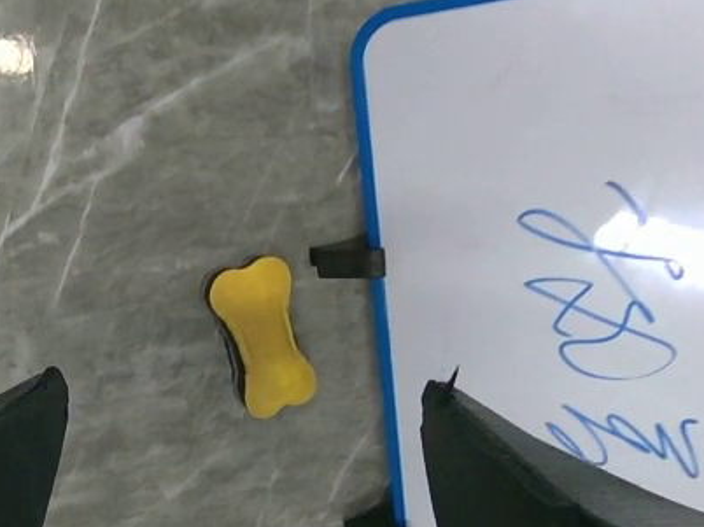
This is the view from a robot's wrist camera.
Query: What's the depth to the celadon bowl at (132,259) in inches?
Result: I can't answer that: there isn't a celadon bowl in the photo.
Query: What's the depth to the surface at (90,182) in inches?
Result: 11.2 inches
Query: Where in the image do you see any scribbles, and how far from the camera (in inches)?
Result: (606,326), 12.0 inches
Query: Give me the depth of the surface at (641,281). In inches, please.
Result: 11.7 inches
